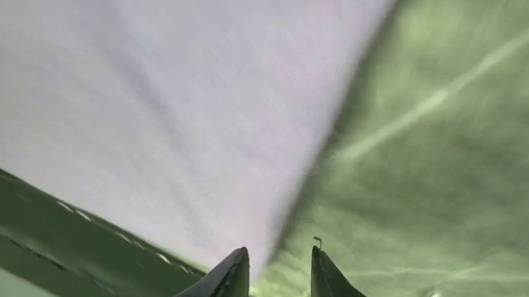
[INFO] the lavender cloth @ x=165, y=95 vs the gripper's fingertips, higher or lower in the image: higher
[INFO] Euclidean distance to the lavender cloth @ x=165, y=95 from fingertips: 77 mm
